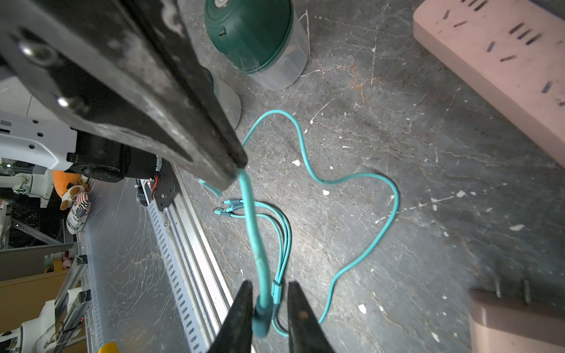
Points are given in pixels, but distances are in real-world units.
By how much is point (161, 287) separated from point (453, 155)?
0.485 meters

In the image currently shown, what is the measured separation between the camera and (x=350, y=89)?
0.743 ft

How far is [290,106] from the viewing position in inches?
10.60

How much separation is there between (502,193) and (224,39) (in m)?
0.266

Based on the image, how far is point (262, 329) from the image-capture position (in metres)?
0.064

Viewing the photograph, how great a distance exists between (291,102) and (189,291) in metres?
0.334

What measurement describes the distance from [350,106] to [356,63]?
0.156 feet

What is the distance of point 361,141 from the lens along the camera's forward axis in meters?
0.213

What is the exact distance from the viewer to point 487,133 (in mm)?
159

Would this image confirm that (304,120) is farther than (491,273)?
Yes

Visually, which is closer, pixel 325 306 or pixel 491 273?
pixel 491 273

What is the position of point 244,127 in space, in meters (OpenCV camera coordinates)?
(-0.044, -0.073, 0.312)

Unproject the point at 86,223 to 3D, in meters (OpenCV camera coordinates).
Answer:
(-0.641, 0.148, 0.681)

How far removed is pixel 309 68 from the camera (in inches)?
10.20

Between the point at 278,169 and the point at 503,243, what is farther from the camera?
the point at 278,169

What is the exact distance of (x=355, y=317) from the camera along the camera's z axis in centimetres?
19.9

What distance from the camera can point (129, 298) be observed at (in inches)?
17.90

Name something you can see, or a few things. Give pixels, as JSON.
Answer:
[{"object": "pink plug adapter", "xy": [516, 324]}]
